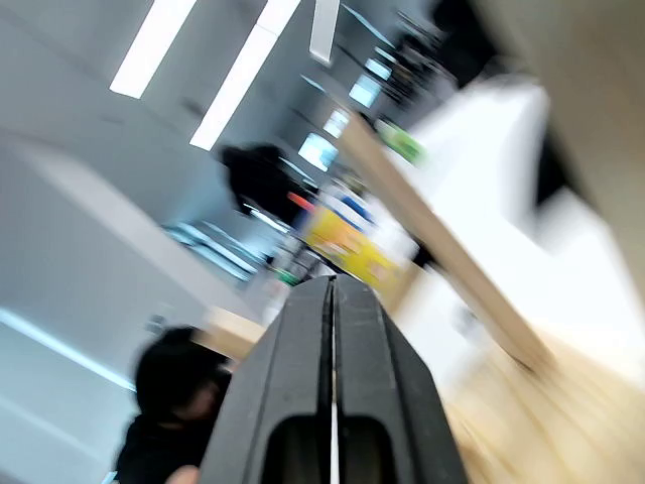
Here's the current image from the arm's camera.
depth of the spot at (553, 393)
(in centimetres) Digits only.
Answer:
21.0
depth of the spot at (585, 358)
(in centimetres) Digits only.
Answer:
20.6
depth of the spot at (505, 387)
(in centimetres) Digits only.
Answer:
24.3
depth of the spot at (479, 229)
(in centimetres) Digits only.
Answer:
39.8
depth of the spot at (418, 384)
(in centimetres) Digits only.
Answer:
6.2
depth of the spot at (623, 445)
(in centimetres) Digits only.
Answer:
16.1
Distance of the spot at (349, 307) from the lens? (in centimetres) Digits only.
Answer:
7.5
